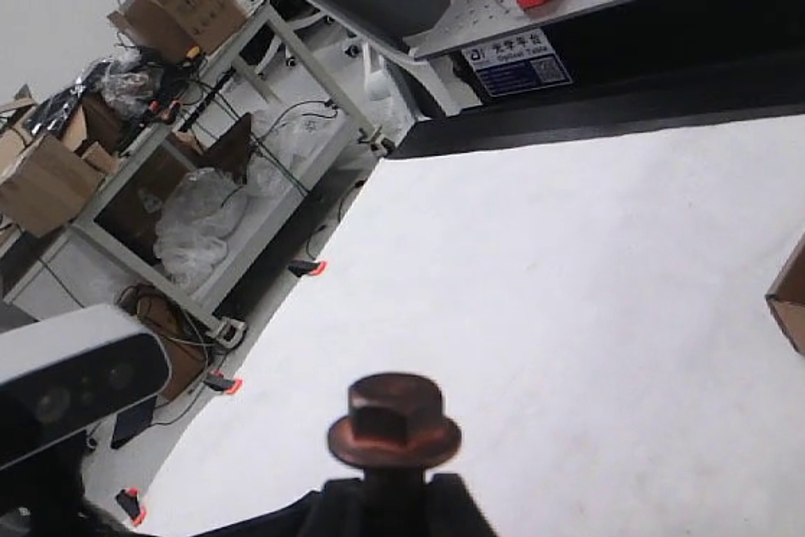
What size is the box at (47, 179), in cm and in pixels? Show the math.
Actual size ≈ 24.3 cm
Edge pixels: (17, 222), (69, 151)
Size in pixels = √((69 − 17)² + (222 − 151)²) = 88 px
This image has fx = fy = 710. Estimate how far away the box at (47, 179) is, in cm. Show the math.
Distance from the camera = focal length × actual size ÷ size in pixels = 710 × 24.3 ÷ 88 = 196.1 cm
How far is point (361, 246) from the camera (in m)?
0.742
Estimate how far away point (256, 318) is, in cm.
239.6
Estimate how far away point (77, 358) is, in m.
0.187
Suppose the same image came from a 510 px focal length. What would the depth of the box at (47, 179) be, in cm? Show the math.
Distance from the camera = focal length × actual size ÷ size in pixels = 510 × 24.3 ÷ 88 = 140.8 cm
